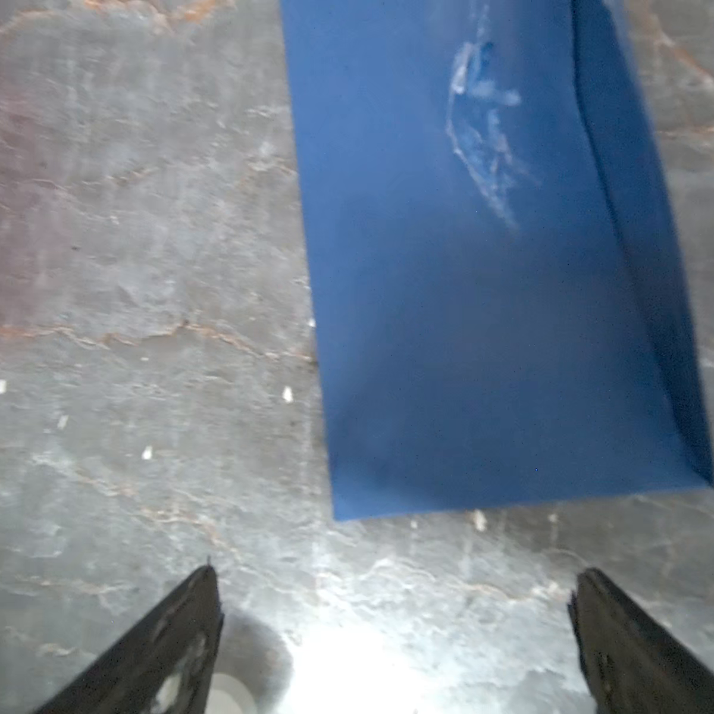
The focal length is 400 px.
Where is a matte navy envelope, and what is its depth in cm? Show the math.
Pixel: (470, 309)
Endpoints: (308, 263), (674, 225)
Apparent span = √((674 - 308)² + (263 - 225)²) = 368 px
Real span ≈ 11.3 cm
Distance from the camera = focal length × real span / apparent span = 400 × 11.3 / 368 = 12.3 cm
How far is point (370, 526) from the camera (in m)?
0.13
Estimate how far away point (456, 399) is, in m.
0.12
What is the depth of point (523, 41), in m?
0.13
